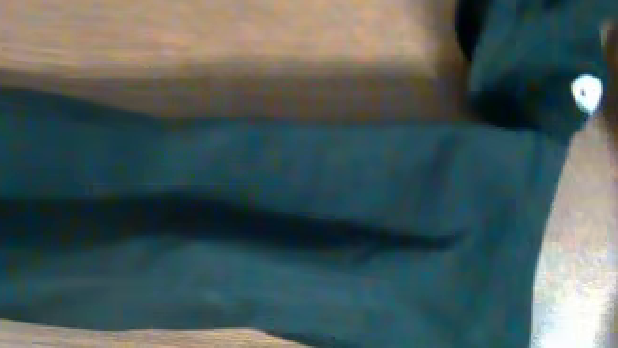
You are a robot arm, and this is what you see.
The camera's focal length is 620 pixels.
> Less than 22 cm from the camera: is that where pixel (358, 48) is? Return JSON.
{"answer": false}
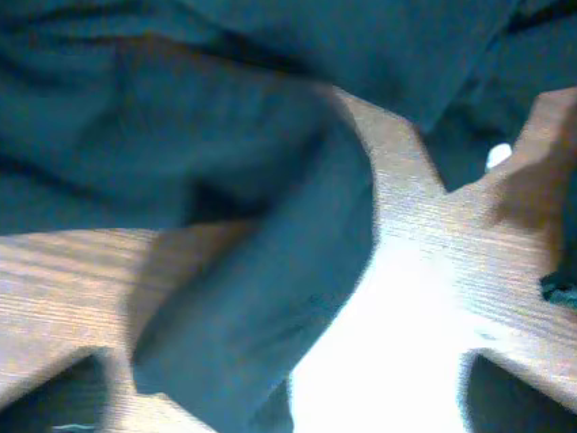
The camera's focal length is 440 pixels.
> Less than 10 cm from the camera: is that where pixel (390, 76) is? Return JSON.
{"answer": false}
